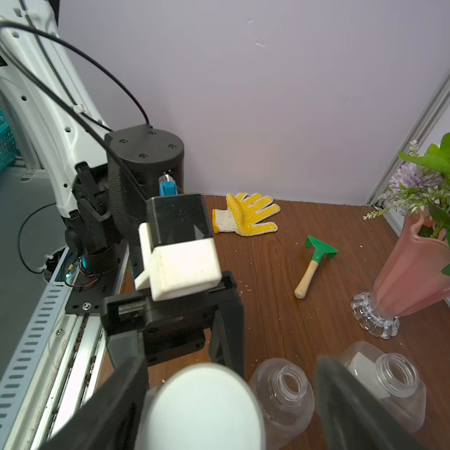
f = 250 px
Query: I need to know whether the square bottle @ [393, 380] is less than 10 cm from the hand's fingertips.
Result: Nope.
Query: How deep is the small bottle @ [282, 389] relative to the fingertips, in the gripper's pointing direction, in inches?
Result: I'd say 3.8 in.
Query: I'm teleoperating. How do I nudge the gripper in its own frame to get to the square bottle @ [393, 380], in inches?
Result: Using the gripper's own axes, the move from the fingertips to the square bottle @ [393, 380] is 7.6 in to the right, 7.3 in down and 4.8 in forward.
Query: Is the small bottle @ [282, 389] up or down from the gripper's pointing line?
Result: In the gripper's frame, the vertical direction toward the small bottle @ [282, 389] is down.
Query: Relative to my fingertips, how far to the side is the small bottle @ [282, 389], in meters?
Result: For the small bottle @ [282, 389]: 0.061 m to the right.
